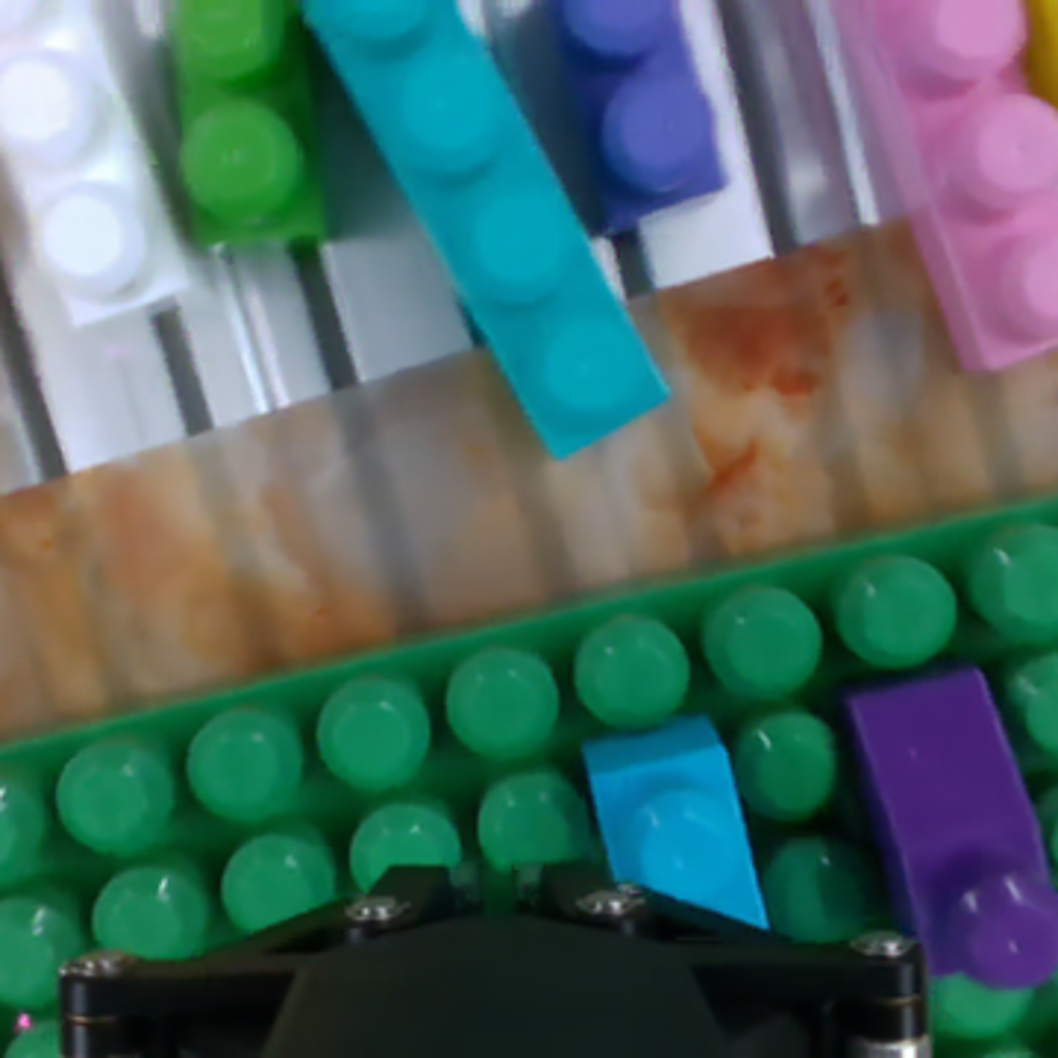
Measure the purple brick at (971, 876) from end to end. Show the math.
Physical size ≈ 6.8 cm
Opposite edges: (905, 684), (1008, 984)
Size in the image = √((1008 - 905)² + (984 - 684)²) = 317 px
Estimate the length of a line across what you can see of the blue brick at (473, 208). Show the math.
Physical size ≈ 3.1 cm
Opposite edges: (429, 233), (547, 168)
Size in the image = √((547 - 429)² + (233 - 168)²) = 135 px
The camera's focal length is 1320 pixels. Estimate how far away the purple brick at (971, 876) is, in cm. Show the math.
Distance = focal length × physical size / size in the image = 1320 × 6.8 / 317 = 28.3 cm
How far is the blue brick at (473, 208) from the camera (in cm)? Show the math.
Distance = focal length × physical size / size in the image = 1320 × 3.1 / 135 = 30.3 cm
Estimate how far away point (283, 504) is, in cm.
35.2
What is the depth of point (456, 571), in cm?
35.4
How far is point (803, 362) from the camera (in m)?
0.349
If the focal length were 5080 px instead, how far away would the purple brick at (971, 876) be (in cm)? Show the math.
Distance = focal length × physical size / size in the image = 5080 × 6.8 / 317 = 109.0 cm
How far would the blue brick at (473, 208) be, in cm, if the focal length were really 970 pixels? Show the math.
Distance = focal length × physical size / size in the image = 970 × 3.1 / 135 = 22.3 cm
